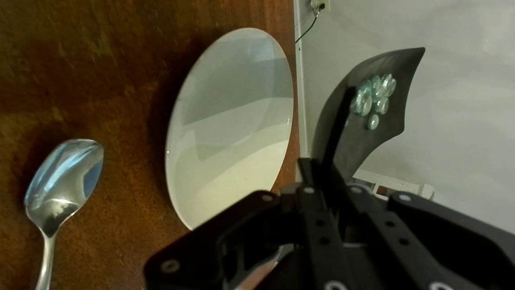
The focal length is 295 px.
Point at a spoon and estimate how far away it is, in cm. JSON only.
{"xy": [64, 181], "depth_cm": 18.1}
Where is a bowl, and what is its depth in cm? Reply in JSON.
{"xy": [233, 121], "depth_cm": 33.2}
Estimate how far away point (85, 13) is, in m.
0.182
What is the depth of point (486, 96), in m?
1.509
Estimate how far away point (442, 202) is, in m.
2.105
